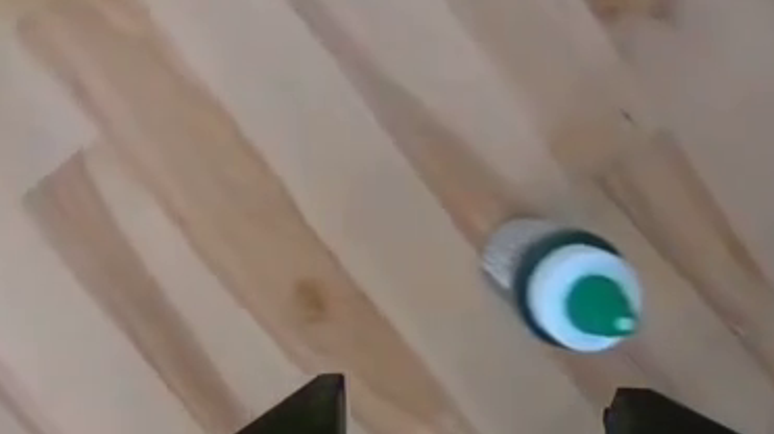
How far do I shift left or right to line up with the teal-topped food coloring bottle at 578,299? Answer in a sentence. Lining my fingers up with the teal-topped food coloring bottle at 578,299 takes a sideways move of 1.2 inches right.
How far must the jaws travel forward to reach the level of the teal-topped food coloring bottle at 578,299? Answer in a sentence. Measured along the approach axis, the fingertips are short of the teal-topped food coloring bottle at 578,299 by 2.7 inches.
